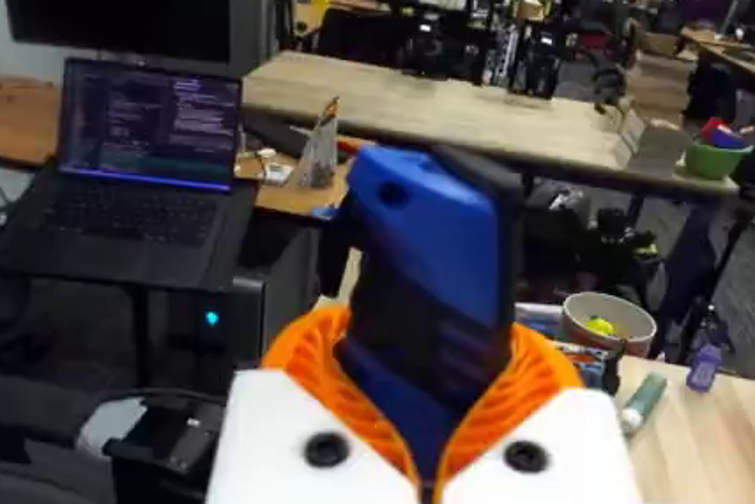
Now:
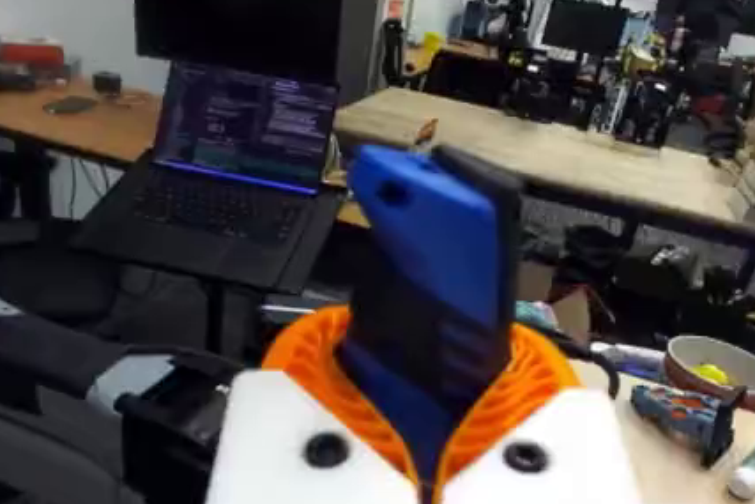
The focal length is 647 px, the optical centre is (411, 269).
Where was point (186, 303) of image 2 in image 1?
[98, 291]
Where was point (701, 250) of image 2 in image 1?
[593, 193]
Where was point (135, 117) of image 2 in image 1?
[21, 111]
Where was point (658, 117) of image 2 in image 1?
[547, 70]
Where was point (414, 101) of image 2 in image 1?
[310, 66]
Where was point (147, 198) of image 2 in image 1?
[59, 210]
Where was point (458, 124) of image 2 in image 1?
[357, 89]
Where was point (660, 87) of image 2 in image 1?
[547, 41]
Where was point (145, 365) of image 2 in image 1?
[121, 409]
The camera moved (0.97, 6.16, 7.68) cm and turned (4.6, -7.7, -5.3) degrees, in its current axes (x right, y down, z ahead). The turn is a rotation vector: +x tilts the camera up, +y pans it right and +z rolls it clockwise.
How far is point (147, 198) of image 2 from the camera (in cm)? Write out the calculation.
Same point in image 1: (59, 210)
Lens distortion: small
With the camera's turn undone = (59, 210) rotated by (-4.6, 7.7, 5.3) degrees = (170, 238)
Parallax in y = 238 - 198 = 40 px
Pixels from centre = 238 - 269 = -31 px
Depth = (focal length × move down - pixels from centre × move ahead) / parallax = (647 × 6.16 - (-31) × 7.68) / 40 = (3985.52 - (-238.08)) / 40 = 4223.6 / 40 = 105.6 cm
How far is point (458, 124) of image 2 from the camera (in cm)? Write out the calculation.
Same point in image 1: (357, 89)
Lens distortion: small
With the camera's turn undone = (357, 89) rotated by (-4.6, 7.7, 5.3) degrees = (458, 144)
Parallax in y = 144 - 124 = 20 px
Pixels from centre = 144 - 269 = -125 px
Depth = (focal length × move down - pixels from centre × move ahead) / parallax = (647 × 6.16 - (-125) × 7.68) / 20 = (3985.52 - (-960)) / 20 = 4945.52 / 20 = 247.3 cm
